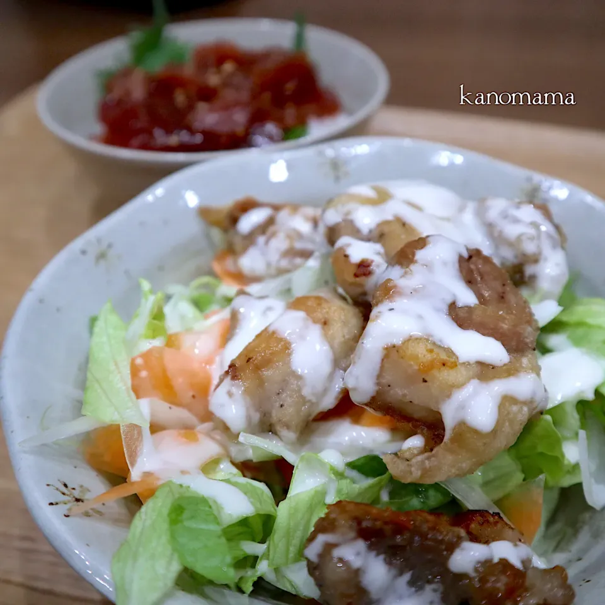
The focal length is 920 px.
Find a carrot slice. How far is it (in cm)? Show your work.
Location: (118, 494)
Edges: (67, 511), (159, 480)
Size in the image = √((159 - 67)² + (511 - 480)²) = 97 px
Actual size ≈ 2.1 cm
Depth = focal length × actual size / size in the image = 920 × 2.1 / 97 = 19.9 cm
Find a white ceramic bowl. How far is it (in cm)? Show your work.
Location: (322, 46)
Edges: (40, 114), (383, 63)
Size in the image = √((383 - 40)² + (114 - 63)²) = 347 px
Actual size ≈ 14.2 cm
Depth = focal length × actual size / size in the image = 920 × 14.2 / 347 = 37.6 cm
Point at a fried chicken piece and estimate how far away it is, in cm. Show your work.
Location: (441, 372)
Edges: (439, 236), (456, 476)
Size in the image = √((456 - 439)² + (476 - 236)²) = 241 px
Actual size ≈ 5.2 cm
Depth = focal length × actual size / size in the image = 920 × 5.2 / 241 = 19.9 cm
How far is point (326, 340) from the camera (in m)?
0.21
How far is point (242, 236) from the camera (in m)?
0.26
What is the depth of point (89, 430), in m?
0.21
